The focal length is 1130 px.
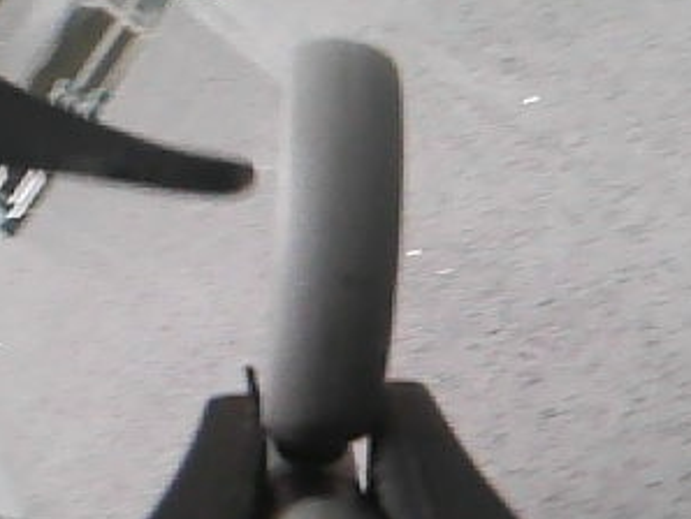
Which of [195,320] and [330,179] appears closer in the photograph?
[330,179]

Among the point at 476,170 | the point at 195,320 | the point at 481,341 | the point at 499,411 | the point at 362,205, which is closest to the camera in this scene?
the point at 362,205

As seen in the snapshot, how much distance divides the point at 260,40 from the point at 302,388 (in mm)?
859

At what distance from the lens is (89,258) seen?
963 mm

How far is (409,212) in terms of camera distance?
593 millimetres

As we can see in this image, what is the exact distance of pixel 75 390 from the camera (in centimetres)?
82.0

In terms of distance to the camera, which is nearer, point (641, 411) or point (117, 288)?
point (641, 411)

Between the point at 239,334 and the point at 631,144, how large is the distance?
277mm

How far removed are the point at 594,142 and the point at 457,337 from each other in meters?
0.10

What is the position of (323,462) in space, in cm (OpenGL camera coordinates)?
(-0.2, -1.8, -10.1)

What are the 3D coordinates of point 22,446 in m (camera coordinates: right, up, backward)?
(-0.237, -0.136, -0.844)

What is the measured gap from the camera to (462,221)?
0.55 metres

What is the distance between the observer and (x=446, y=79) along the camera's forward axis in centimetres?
64.1

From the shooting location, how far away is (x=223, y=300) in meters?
0.71

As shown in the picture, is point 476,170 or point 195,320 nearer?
point 476,170

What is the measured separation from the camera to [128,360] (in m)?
0.77

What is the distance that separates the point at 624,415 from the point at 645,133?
13.3 centimetres

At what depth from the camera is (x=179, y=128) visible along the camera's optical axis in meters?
0.97

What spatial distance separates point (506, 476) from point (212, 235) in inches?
15.36

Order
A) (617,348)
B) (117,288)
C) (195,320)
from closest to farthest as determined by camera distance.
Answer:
1. (617,348)
2. (195,320)
3. (117,288)

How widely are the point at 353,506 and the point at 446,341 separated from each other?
16.47 inches

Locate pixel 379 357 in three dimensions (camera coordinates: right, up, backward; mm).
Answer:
(3, -8, -99)

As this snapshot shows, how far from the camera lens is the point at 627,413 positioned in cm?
40.5
